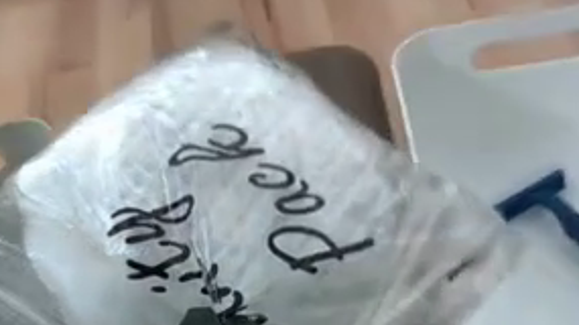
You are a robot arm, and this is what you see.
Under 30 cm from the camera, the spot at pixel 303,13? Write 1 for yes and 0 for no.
0
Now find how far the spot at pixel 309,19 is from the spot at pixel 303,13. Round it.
They're about 1 cm apart.
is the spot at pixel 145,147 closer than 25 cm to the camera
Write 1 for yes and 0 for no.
1
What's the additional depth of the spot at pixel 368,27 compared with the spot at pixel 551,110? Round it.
Just about 10 cm.
